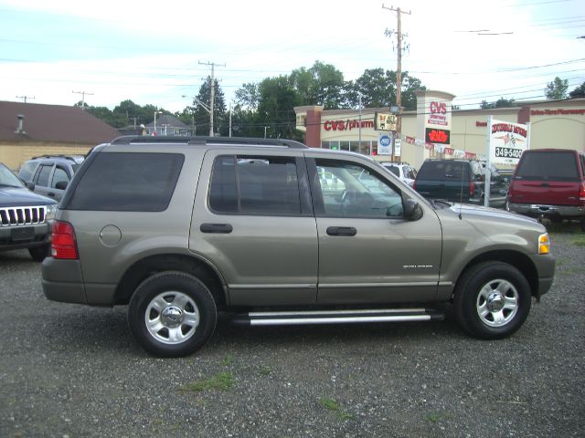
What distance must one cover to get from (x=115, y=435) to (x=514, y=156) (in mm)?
17500

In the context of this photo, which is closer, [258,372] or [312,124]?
[258,372]

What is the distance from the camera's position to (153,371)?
186 inches

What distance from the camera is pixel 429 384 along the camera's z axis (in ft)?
14.8

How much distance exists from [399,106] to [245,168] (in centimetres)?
3132

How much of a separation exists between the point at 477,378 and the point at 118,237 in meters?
3.19

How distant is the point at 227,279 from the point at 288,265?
1.81 feet

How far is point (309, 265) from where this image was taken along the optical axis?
5.09 m

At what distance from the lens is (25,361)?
4.89 metres

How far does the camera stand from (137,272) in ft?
16.6

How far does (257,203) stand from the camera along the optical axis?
16.9 ft

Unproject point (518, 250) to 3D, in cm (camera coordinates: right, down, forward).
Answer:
(217, 30, 551)

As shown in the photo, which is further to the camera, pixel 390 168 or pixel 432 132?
pixel 432 132

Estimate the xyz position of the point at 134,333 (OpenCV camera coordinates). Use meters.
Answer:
(-1.35, 0.98, 4.91)

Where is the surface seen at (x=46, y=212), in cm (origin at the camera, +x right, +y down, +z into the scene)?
(-391, -11, 909)

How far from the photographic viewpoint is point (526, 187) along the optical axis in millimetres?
13758

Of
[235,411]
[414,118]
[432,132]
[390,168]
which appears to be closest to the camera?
[235,411]

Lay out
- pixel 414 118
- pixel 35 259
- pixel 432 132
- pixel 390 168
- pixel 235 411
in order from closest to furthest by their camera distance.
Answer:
1. pixel 235 411
2. pixel 35 259
3. pixel 390 168
4. pixel 432 132
5. pixel 414 118

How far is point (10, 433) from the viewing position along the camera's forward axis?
12.0 feet

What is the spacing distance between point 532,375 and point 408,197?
184cm

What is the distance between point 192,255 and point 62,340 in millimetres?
1662

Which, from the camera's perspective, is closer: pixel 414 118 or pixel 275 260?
pixel 275 260

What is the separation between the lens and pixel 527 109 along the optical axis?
133 ft
